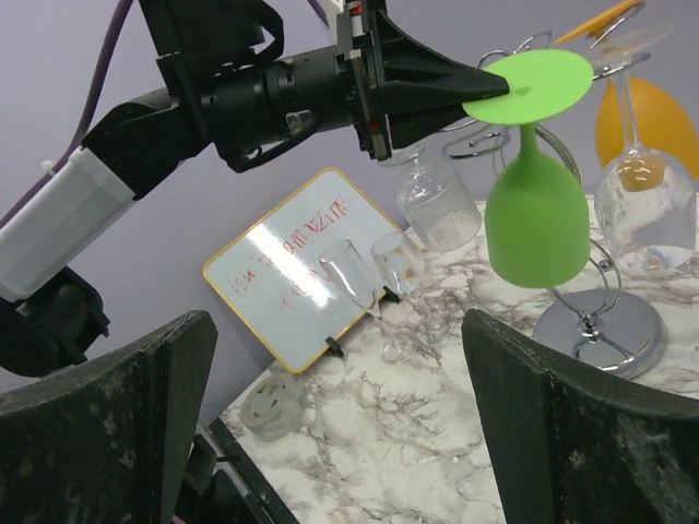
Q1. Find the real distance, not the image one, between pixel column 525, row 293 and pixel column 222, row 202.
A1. 0.592 m

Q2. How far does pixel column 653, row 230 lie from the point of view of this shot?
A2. 0.329 m

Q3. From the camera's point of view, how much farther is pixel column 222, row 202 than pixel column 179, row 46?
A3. 0.577 m

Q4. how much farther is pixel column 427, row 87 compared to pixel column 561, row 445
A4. 0.185 m

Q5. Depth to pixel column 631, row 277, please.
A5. 0.576 m

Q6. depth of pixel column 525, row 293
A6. 0.663 m

